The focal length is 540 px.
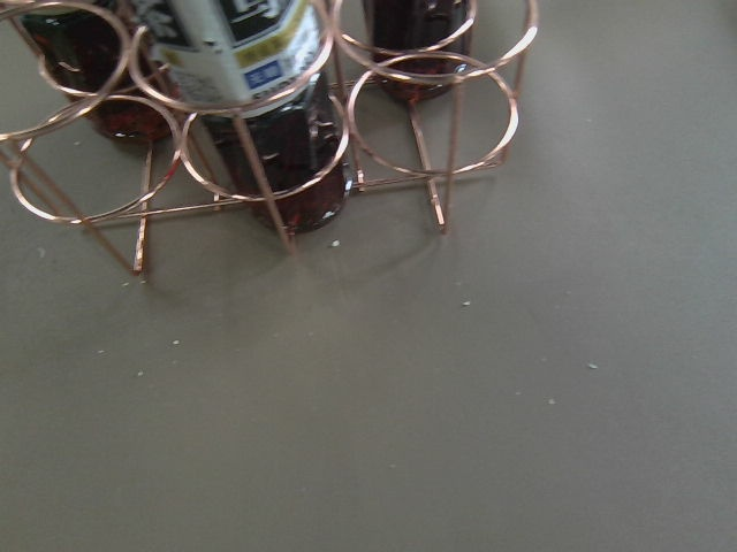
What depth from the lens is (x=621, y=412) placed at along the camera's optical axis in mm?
259

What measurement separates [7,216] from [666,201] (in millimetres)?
400

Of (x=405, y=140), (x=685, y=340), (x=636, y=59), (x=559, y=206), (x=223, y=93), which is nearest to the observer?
(x=223, y=93)

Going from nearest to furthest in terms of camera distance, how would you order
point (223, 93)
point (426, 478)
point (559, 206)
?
point (223, 93) < point (426, 478) < point (559, 206)

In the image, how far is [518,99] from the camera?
0.356m

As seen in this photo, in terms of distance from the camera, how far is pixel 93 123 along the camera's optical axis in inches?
13.59

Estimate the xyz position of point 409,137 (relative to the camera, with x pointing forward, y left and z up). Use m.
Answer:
(0.346, -0.026, 0.092)

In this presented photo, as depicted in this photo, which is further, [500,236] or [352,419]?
[500,236]

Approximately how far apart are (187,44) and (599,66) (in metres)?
0.292

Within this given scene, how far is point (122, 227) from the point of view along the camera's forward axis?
12.79 inches

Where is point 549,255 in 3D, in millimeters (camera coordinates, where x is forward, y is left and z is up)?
(300, -101, 13)

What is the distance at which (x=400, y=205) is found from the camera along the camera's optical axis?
1.056 ft

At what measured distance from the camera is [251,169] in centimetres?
25.6

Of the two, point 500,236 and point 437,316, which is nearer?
point 437,316

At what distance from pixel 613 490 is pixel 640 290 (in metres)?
0.107

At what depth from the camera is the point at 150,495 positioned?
25.3cm

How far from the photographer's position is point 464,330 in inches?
11.12

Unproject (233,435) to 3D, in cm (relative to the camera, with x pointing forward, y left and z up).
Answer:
(26.4, 6.7, -7.7)

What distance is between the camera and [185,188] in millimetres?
336

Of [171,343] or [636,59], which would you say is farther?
[636,59]

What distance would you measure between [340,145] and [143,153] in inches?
6.20

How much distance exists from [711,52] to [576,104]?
4.34 inches

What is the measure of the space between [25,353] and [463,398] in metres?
0.235
